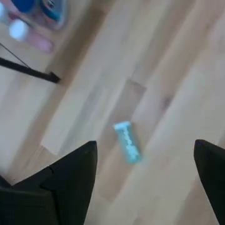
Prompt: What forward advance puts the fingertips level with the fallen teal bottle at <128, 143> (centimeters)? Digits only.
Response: 18.6

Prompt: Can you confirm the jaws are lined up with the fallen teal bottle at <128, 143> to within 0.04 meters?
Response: no

